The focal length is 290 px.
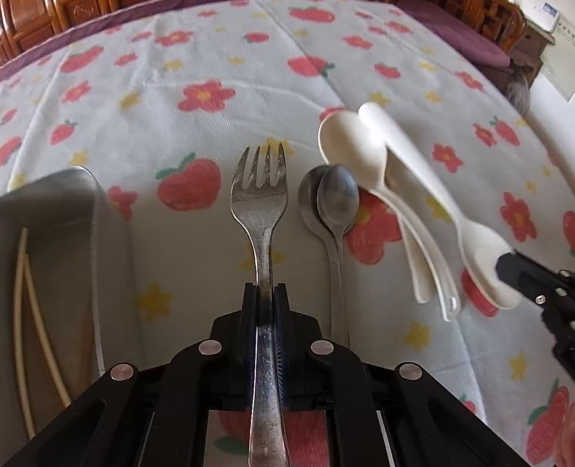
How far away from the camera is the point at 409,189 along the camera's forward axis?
21.3cm

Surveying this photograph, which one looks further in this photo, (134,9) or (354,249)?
(134,9)

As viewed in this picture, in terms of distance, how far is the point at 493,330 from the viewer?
0.164m

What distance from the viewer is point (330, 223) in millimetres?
184

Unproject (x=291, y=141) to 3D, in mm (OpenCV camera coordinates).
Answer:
(4, -74, 224)

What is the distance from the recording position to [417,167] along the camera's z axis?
14.7 cm

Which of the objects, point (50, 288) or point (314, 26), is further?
point (314, 26)

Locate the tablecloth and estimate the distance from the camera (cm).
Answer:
(155, 110), 23.3 cm

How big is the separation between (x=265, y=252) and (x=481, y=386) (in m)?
0.181

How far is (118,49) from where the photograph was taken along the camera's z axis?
0.298 meters

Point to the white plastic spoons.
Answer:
[378, 157]

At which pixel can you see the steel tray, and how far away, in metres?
(49, 203), 0.145 metres

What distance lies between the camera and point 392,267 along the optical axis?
0.182m

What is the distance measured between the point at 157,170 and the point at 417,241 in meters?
0.196

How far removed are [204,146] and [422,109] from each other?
0.755 feet

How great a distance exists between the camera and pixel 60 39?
22.56 inches

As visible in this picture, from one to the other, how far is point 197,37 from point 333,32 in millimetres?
194

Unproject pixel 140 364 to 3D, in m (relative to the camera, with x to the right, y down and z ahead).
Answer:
(-0.079, 0.074, 0.131)

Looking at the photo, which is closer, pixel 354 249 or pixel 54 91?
pixel 354 249

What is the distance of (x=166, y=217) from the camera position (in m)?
0.185

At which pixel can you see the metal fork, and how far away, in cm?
[262, 203], 14.1 cm
